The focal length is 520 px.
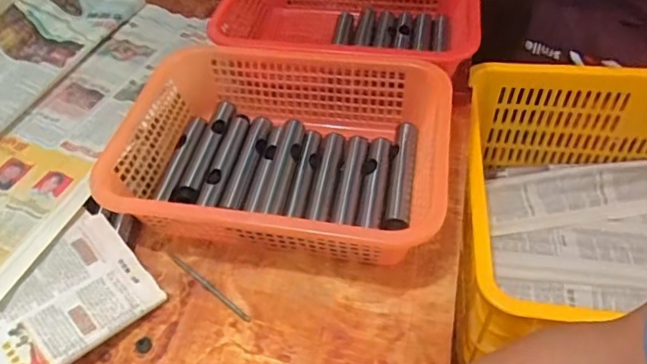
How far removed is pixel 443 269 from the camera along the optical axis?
52.1 centimetres

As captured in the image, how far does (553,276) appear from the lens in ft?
2.654

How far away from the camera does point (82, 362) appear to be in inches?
18.69

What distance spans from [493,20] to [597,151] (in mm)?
371

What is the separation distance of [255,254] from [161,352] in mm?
128

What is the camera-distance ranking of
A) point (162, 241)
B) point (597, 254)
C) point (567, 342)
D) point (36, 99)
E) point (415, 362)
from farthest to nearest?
point (597, 254)
point (36, 99)
point (162, 241)
point (415, 362)
point (567, 342)

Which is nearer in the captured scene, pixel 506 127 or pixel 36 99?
pixel 36 99

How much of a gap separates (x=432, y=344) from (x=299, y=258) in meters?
0.150

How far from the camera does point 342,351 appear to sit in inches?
18.54

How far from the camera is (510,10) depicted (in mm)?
1086

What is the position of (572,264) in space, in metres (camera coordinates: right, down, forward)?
(0.386, 0.128, 0.823)

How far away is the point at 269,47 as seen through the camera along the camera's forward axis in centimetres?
62.2

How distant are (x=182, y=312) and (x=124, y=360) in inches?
2.58

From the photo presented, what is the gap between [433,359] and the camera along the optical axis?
18.16 inches

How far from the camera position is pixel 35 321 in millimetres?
459

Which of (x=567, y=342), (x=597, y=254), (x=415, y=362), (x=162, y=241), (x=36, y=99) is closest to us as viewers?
(x=567, y=342)

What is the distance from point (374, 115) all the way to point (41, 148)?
38.5 centimetres

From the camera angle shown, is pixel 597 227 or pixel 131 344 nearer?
pixel 131 344

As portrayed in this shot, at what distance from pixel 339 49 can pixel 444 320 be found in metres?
0.315

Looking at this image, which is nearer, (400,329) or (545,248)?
(400,329)

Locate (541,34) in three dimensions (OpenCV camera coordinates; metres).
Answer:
(0.415, -0.280, 0.996)

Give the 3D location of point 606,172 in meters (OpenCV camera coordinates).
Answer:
(0.469, -0.016, 0.877)

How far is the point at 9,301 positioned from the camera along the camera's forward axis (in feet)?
1.520
